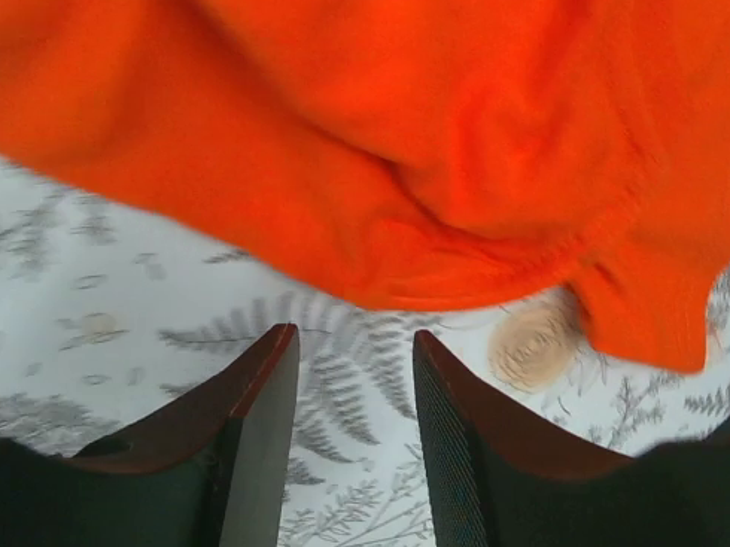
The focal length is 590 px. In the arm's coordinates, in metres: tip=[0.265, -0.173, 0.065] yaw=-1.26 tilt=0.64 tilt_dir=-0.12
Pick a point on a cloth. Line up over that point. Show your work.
Cloth: at (429, 108)
Spot straight below the gripper: (314, 289)
Offset right in the picture ≈ 0.028 m
Offset up in the picture ≈ 0.056 m
Picture right, in the arm's axes = (cos(yaw), sin(yaw)) = (cos(-1.26), sin(-1.26)) = (0.306, -0.952)
Picture up, in the arm's axes = (-sin(yaw), cos(yaw)) = (0.952, 0.306)
Move = offset right × picture right + offset up × picture up = 0.028 × (0.306, -0.952) + 0.056 × (0.952, 0.306) = (0.062, -0.010) m
Target = tip + move = (0.265, -0.173) + (0.062, -0.010) = (0.327, -0.183) m
Length of the move = √(0.062² + (-0.010)²) = 0.063 m
Already lined up (within 0.02 m)? 0.063 ≥ 0.02, so no
